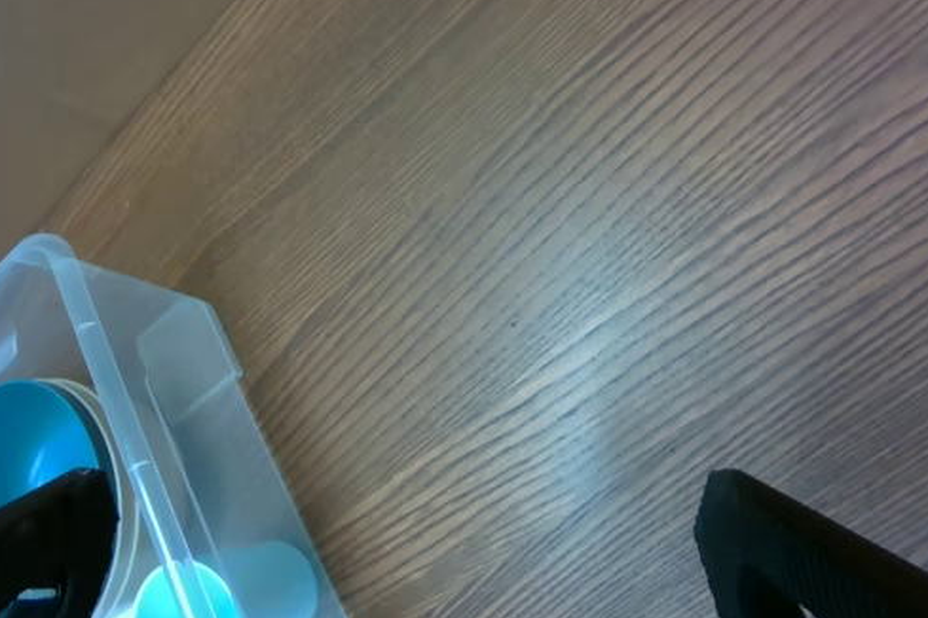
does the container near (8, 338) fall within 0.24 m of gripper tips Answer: Nope
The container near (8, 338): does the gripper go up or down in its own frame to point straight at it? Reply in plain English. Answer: Move down.
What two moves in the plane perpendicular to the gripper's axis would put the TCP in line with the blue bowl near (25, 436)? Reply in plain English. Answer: Shift 0.265 m left and 0.210 m down.
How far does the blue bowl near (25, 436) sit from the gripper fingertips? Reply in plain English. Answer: Distance from the fingertips to the blue bowl near (25, 436): 0.436 m.
